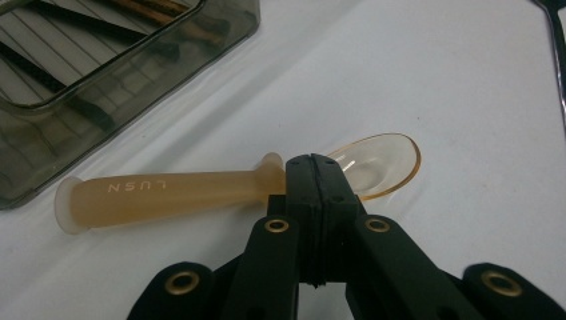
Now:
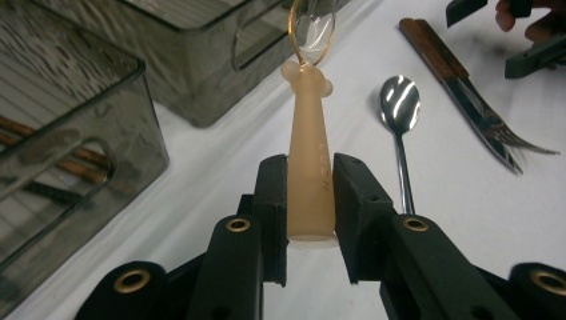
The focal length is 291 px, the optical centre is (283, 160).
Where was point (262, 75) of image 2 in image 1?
out of view
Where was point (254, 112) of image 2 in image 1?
out of view
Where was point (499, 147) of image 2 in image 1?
out of view
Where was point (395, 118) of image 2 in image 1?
out of view
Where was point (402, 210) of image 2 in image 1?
[556, 97]
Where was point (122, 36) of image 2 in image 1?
out of view
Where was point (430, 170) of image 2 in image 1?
out of view
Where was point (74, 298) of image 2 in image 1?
[161, 140]
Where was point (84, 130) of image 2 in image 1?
out of view
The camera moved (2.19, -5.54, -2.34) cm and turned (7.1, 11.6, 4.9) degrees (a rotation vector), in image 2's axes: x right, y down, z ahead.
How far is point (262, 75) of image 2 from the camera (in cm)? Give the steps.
Same point in image 1: out of view, so can't triangulate
Depth by eye ≈ 24.0 cm
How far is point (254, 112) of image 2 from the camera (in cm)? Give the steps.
Same point in image 1: out of view, so can't triangulate
Depth by eye ≈ 22.5 cm
